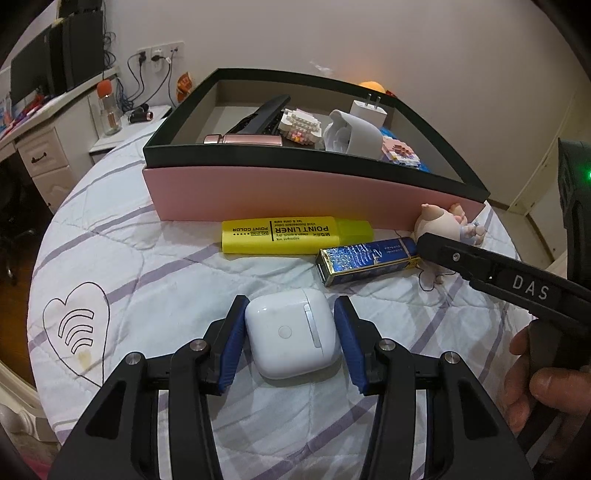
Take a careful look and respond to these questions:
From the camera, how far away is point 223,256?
0.445 ft

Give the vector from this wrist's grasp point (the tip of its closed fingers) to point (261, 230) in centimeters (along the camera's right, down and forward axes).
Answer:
(-1.7, -4.2, 0.9)

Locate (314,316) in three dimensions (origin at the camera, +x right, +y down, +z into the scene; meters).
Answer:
(0.011, 0.034, 0.102)

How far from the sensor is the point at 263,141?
0.136 metres

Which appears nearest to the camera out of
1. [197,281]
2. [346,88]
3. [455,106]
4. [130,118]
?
[197,281]

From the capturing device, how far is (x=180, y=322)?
10.7 centimetres

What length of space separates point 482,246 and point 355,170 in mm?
191

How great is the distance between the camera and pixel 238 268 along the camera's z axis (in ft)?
0.437

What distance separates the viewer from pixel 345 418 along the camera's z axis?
8.9 cm

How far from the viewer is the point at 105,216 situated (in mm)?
135

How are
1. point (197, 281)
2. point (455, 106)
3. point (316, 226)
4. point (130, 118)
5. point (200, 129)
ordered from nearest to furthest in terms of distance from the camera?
point (197, 281) → point (316, 226) → point (200, 129) → point (130, 118) → point (455, 106)

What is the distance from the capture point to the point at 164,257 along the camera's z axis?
0.128 metres

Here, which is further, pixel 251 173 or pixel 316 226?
pixel 316 226

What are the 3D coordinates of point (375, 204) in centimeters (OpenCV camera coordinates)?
(6.0, -2.7, 15.0)

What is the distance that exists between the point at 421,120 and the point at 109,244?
0.366 m

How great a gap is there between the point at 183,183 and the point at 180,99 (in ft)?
3.355

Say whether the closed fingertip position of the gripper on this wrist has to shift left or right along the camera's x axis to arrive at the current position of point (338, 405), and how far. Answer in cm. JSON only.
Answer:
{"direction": "right", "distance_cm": 2.5}

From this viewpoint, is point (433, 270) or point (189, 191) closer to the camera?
point (189, 191)

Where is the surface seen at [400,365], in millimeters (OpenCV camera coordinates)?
(38, 42, 63)

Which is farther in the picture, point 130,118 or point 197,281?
point 130,118

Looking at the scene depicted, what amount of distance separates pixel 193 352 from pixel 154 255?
3.30 inches

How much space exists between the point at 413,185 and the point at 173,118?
182 mm

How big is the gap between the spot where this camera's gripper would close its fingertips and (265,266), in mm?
26

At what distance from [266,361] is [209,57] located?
3.859 feet

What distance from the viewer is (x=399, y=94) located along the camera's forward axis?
3.146 feet

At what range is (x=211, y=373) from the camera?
0.211 ft

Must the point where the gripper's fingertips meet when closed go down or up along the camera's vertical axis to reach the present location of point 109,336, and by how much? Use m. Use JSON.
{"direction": "down", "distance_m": 0.018}
